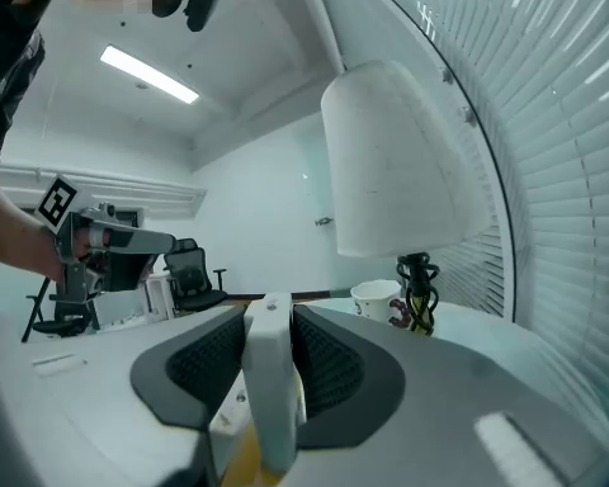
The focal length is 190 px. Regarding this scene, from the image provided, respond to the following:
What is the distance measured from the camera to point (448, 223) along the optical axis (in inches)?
4.87

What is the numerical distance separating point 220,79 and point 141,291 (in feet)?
11.644

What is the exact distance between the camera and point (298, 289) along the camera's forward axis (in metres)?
2.699

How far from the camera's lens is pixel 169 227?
9.129 ft

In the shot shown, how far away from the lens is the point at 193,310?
1.756 meters

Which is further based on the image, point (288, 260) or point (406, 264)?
point (288, 260)

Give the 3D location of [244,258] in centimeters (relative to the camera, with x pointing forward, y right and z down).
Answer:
(294.2, -94.6, 24.7)

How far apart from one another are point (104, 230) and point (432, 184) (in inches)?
12.77

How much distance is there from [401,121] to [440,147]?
0.123 ft

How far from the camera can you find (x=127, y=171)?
1980 mm

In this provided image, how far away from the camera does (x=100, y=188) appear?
1596 millimetres

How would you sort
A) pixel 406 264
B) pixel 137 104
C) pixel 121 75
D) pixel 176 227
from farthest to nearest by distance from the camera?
pixel 176 227 > pixel 137 104 > pixel 121 75 > pixel 406 264

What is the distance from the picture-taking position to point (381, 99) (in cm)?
13.4

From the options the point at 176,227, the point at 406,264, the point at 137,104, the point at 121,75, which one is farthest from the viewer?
the point at 176,227

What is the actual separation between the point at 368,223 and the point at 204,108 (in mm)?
3683

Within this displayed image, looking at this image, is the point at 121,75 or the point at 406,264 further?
the point at 121,75

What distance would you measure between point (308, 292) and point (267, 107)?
290.6 centimetres

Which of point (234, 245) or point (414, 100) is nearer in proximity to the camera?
point (414, 100)

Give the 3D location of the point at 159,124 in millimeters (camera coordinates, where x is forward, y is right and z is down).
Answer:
(2342, -2505, -2036)

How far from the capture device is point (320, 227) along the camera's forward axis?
2.491 meters

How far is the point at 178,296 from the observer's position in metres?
1.958

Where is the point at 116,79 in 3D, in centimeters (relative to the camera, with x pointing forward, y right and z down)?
(116.3, -237.7, -207.0)

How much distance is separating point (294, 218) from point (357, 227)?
2.445m
